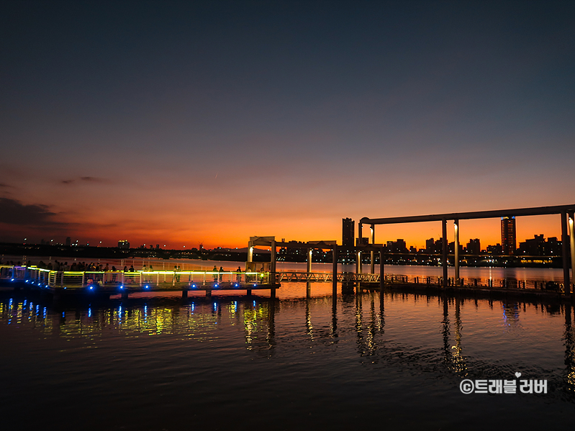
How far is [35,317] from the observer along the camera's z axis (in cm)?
2417

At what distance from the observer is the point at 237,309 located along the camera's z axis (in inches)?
1267

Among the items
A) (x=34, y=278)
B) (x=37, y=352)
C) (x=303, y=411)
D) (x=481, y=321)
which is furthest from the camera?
(x=34, y=278)

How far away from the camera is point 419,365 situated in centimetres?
1614

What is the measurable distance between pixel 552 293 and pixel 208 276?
41.1 meters

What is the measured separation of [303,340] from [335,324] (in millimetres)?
6205

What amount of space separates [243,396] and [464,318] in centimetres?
2383

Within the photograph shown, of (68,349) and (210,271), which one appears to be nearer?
(68,349)

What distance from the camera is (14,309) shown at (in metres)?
27.1

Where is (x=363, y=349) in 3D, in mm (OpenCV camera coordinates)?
(3932, 6995, 18795)

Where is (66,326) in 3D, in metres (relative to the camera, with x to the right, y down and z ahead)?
(-13.40, 6.76, 21.80)

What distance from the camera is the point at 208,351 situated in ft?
56.7

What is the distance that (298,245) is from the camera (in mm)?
45660

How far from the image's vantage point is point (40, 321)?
22.8 meters

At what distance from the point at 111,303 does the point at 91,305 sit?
1.81 m

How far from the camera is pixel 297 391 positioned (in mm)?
12618

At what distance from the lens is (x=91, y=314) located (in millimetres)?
26403

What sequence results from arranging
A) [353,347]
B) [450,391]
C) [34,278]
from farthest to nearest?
[34,278] > [353,347] > [450,391]

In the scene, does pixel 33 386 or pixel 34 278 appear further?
pixel 34 278

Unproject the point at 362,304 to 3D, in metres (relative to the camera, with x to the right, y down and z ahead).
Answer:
(7.83, 9.40, 37.82)

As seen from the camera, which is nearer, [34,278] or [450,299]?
[34,278]

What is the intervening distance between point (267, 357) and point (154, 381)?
211 inches

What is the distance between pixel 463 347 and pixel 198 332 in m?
15.0
